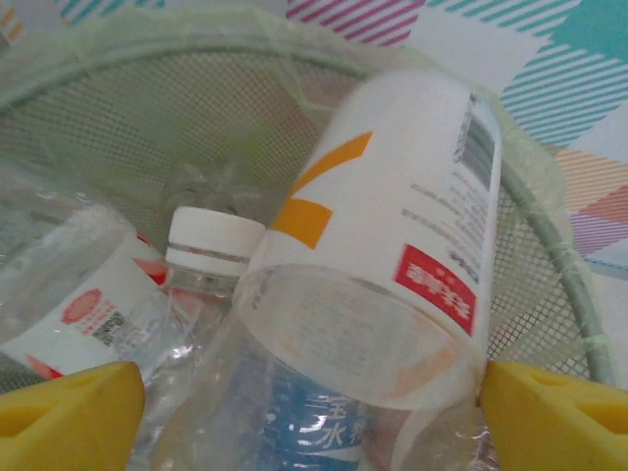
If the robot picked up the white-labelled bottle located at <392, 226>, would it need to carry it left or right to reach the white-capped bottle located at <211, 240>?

left

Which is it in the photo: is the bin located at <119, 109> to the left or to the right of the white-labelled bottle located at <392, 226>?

left

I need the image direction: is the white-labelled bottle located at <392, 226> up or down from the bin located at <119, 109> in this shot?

down

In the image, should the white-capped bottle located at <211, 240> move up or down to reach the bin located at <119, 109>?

up

